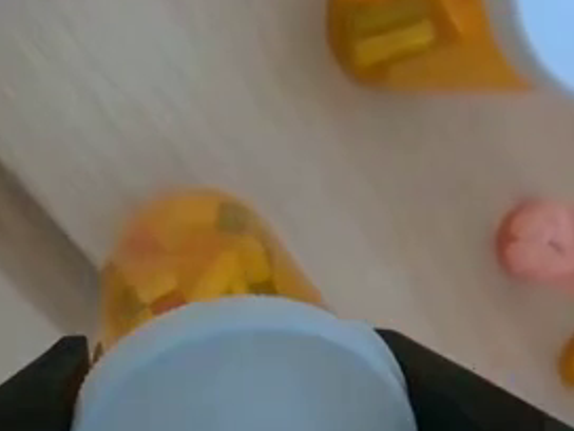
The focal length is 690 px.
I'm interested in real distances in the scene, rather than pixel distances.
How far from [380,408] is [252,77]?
0.337 ft

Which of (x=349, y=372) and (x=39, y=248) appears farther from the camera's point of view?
(x=39, y=248)

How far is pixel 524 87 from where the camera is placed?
0.417 ft

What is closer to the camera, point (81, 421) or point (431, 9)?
point (81, 421)

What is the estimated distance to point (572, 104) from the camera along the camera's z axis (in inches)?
8.05

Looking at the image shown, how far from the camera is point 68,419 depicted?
0.271 feet

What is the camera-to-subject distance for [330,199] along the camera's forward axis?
7.10 inches

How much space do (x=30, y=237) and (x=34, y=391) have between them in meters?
0.12

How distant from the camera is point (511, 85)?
131mm

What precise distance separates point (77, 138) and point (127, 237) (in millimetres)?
26

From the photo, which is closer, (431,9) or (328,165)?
(431,9)

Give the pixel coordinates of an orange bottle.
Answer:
[195, 265]

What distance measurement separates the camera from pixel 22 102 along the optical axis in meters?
0.14

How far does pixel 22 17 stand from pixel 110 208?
0.05 meters

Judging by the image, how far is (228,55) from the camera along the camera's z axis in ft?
0.54

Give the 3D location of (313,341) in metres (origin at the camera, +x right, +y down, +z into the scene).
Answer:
(0.003, 0.014, 0.079)

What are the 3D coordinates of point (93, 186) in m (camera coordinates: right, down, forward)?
(-0.045, -0.007, 0.155)

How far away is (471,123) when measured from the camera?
0.634ft
